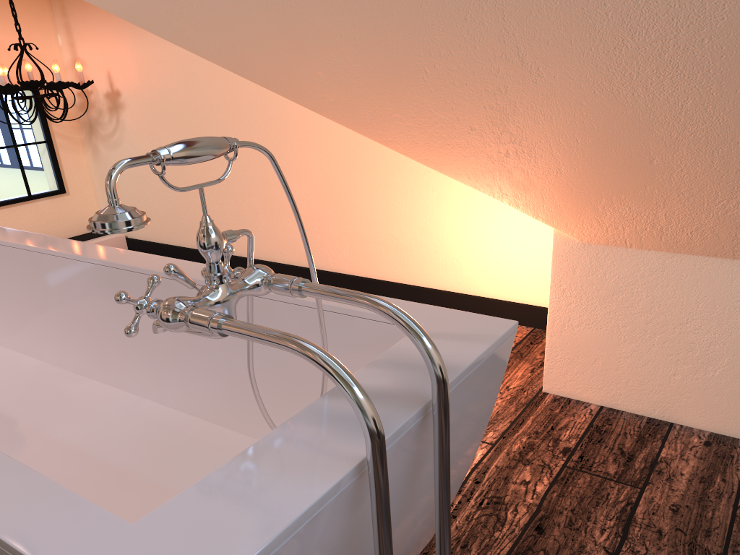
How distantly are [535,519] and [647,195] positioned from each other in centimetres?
88

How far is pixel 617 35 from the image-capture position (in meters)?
1.28

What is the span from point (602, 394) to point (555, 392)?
158 mm

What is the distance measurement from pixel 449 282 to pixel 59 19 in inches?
111

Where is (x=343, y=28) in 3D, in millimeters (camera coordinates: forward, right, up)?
(1577, -65, 676)

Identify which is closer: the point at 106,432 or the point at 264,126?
the point at 106,432

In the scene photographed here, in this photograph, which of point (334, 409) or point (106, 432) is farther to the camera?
point (106, 432)

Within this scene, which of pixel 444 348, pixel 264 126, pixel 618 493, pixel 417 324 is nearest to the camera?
pixel 417 324

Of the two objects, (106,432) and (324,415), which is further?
(106,432)

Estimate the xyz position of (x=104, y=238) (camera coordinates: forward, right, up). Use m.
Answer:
(4.07, -1.69, 0.41)

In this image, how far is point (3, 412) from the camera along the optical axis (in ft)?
5.49

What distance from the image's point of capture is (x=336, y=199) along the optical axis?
10.2 ft

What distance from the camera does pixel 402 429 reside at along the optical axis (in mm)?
844

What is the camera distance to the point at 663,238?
1761 millimetres

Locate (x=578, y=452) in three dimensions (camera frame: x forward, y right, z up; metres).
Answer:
(1.88, 0.61, -0.44)

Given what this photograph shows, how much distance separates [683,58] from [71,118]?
12.2 ft

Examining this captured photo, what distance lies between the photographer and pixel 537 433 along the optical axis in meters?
1.99

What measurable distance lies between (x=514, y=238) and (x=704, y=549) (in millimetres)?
1433

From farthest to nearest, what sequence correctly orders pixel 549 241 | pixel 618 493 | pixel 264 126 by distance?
pixel 264 126
pixel 549 241
pixel 618 493

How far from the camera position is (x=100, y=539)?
2.19ft

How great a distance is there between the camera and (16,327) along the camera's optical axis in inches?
79.5

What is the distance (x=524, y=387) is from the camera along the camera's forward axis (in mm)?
2254

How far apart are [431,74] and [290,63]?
0.43 m
